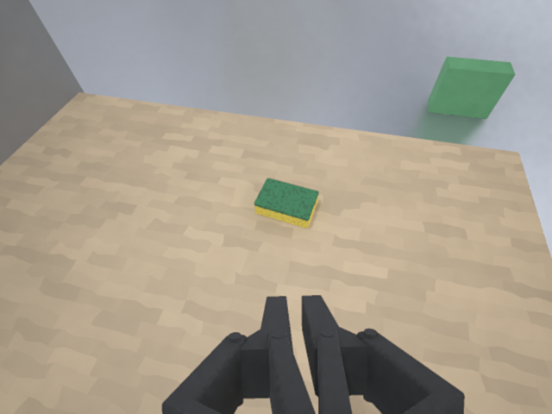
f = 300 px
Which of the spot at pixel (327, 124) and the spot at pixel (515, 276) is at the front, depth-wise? The spot at pixel (515, 276) is in front.
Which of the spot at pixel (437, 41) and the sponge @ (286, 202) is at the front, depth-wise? The sponge @ (286, 202) is the nearer one.
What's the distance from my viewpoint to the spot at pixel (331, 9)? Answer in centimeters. About 245.5 cm from the camera.
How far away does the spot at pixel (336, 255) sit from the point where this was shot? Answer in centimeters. 43.1 cm.
